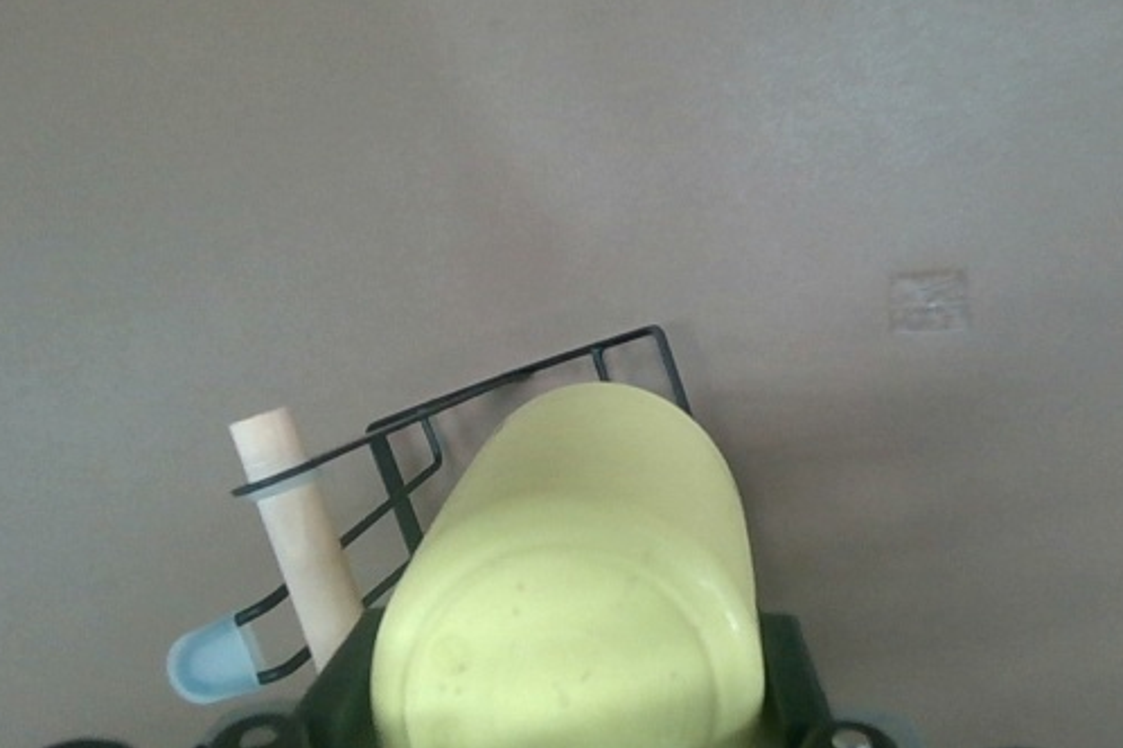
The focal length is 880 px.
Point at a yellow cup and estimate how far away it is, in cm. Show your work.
Position in the image: (571, 659)
Endpoints: (382, 628), (756, 628)
Size in the image = 756 - 382 = 374 px
Physical size ~ 5.3 cm
Depth = focal length * physical size / size in the image = 880 * 5.3 / 374 = 12.5 cm
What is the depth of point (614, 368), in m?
0.352
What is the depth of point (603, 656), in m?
0.118
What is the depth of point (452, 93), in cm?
35.4
